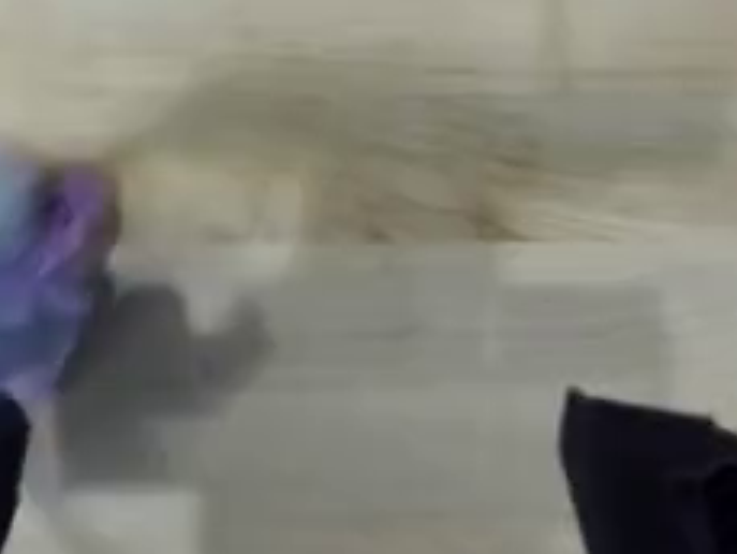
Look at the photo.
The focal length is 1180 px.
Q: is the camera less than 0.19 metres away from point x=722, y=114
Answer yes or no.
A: No
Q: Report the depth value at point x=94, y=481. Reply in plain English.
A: Estimated at 0.361 metres.
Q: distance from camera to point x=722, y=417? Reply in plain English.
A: Somewhere near 0.389 metres.
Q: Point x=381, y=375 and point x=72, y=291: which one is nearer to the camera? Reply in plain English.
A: The nearer one is point x=72, y=291.
